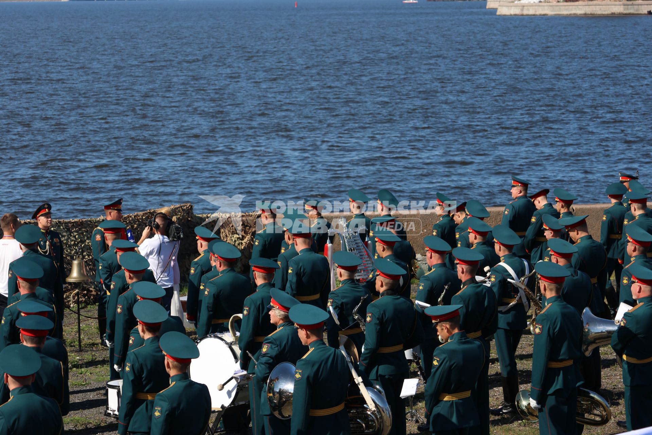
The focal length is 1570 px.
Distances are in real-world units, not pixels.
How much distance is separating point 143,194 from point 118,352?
39584 mm

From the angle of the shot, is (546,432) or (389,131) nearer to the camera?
(546,432)

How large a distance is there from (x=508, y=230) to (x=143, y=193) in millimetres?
38362

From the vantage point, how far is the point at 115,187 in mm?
56719

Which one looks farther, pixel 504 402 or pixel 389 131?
pixel 389 131

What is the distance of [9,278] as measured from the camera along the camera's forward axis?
17250 mm

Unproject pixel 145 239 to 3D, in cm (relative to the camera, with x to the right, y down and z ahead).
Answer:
(-235, 29, 2045)

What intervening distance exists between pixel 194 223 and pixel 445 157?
126ft

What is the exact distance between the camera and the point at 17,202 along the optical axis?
5162 cm

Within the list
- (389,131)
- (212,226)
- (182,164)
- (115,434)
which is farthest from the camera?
(389,131)

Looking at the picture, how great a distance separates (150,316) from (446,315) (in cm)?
241

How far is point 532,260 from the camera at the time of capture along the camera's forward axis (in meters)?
21.7

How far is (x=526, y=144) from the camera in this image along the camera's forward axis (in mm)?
70687

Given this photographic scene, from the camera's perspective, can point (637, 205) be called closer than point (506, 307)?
No

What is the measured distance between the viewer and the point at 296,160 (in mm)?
65375

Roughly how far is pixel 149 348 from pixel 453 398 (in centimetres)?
257

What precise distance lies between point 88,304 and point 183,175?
35875 millimetres

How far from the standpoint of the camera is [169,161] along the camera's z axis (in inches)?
2611

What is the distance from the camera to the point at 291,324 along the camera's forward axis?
13437 mm

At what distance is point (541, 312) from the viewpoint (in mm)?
14172

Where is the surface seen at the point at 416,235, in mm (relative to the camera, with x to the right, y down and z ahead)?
(1587, 308, 27625)

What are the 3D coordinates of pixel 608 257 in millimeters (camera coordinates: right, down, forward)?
(4091, 573, 22734)

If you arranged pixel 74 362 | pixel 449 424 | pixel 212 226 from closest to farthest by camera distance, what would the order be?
pixel 449 424
pixel 74 362
pixel 212 226
